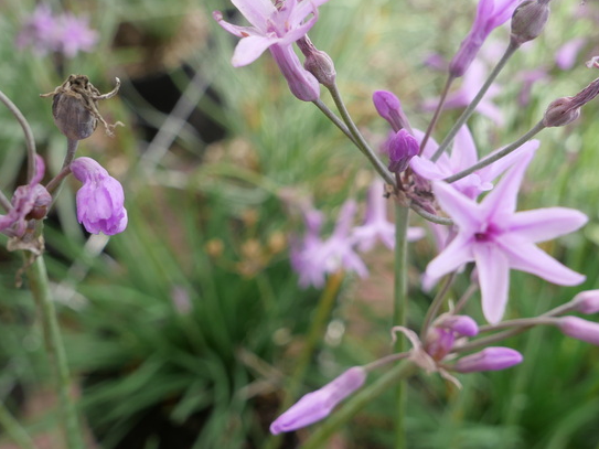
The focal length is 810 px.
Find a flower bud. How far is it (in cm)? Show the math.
Position in the image: (319, 402)
Edges: (271, 433), (365, 371)
Span in pixels = √((365 − 271)² + (433 − 371)²) = 113 px
Real span ≈ 1.8 cm
Distance = focal length × real span / span in pixels = 810 × 1.8 / 113 = 12.9 cm
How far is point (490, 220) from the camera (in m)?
0.12
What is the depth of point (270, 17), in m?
0.13
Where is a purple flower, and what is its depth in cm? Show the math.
Position in the image: (502, 236)
Edges: (425, 278), (575, 210)
Span in pixels = √((575 − 425)² + (278 − 210)²) = 165 px
Real span ≈ 2.4 cm
Distance = focal length × real span / span in pixels = 810 × 2.4 / 165 = 11.8 cm
